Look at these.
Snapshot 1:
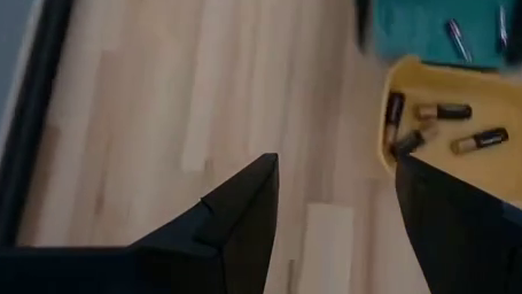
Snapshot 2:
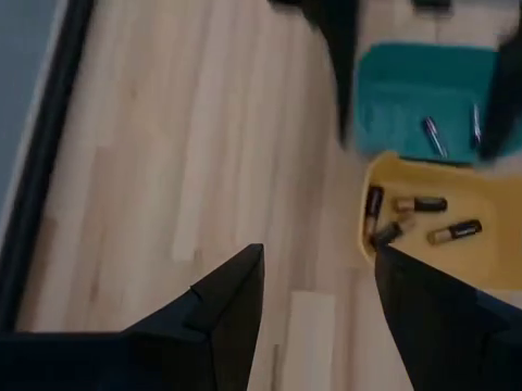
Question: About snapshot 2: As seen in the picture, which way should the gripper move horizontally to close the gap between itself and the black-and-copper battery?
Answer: Right

